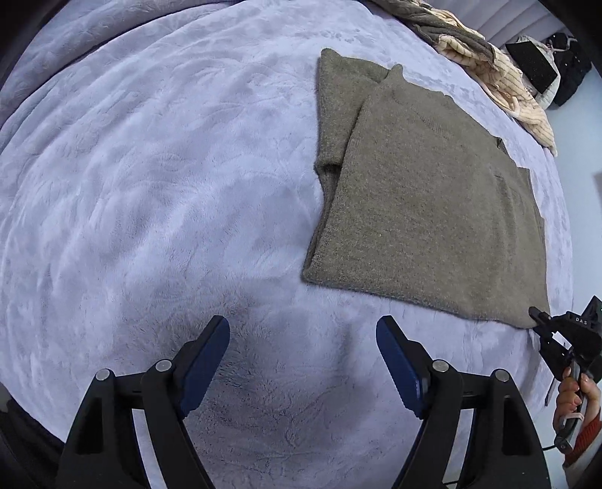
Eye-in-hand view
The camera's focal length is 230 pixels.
Query: Tell me the distance between the camera and the olive-grey knitted sweater at (433, 211). [metres]
Result: approximately 0.182m
Query: From where the camera sits, does the point at (175, 101) lie nearer than the point at (156, 309)? Yes or no?
Result: no
Query: Check which of the point at (388, 146) and the point at (175, 237) is farther from the camera.
Result: the point at (388, 146)
Query: What's the camera depth reading for the point at (428, 304), in metres?
Result: approximately 0.160m
Query: Determine whether the point at (198, 343) is positioned farther from the camera than the lilac blanket at (151, 188). Yes or no?
Result: no
